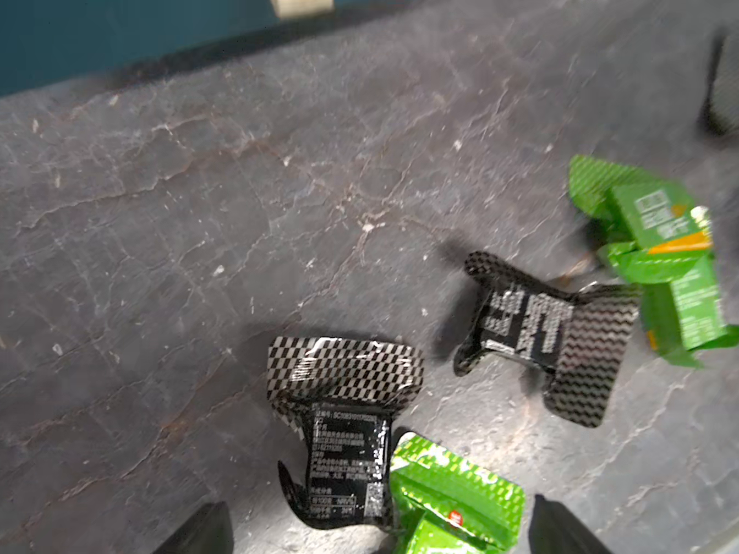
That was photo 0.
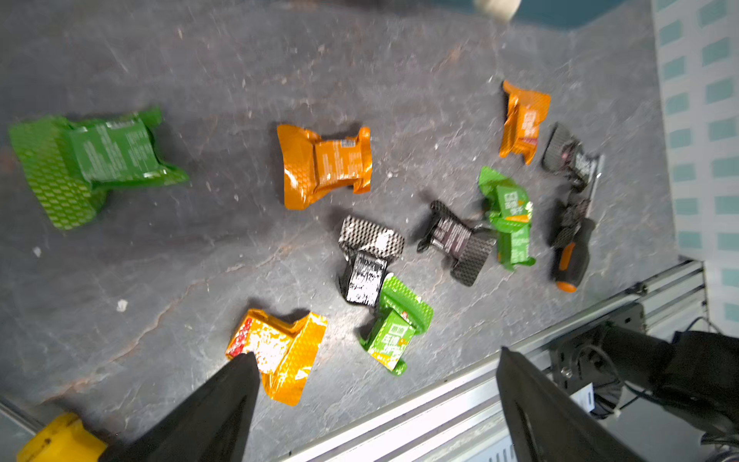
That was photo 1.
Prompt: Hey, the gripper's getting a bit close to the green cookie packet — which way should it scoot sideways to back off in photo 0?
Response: Left.

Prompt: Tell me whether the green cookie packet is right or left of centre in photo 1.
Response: Right.

